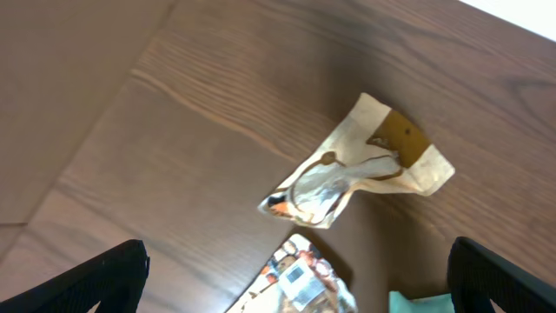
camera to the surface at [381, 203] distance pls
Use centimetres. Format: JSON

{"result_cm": 38.5}

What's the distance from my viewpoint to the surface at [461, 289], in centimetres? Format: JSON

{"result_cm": 8.5}

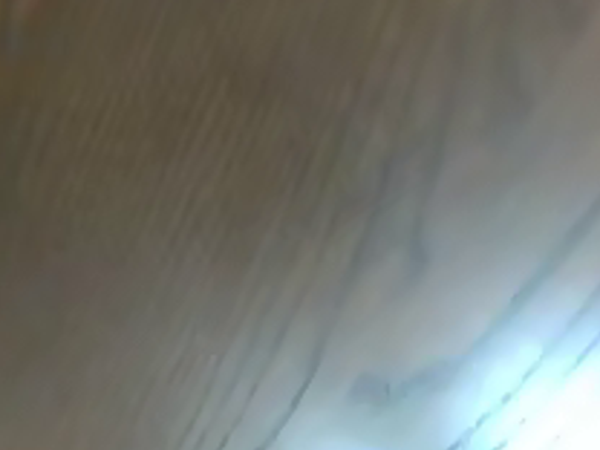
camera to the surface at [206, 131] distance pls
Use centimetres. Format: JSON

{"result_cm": 35.2}

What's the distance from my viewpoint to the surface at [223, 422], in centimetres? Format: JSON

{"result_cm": 37.8}

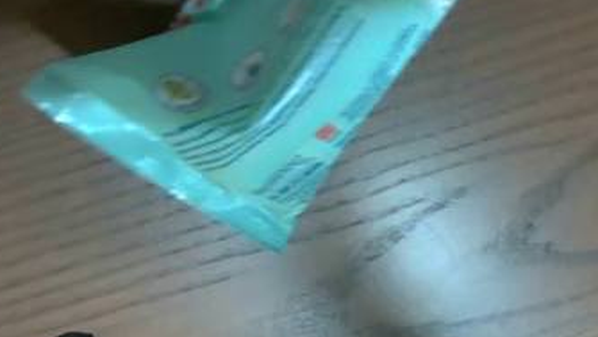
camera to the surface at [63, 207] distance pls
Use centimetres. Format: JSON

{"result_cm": 18.9}

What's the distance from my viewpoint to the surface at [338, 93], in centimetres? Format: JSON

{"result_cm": 14.4}

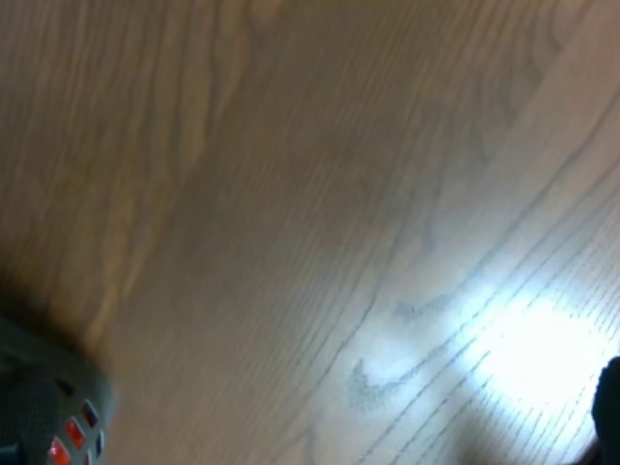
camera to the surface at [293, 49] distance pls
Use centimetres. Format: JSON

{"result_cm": 33.3}

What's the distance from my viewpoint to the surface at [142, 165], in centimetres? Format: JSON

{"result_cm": 36.0}

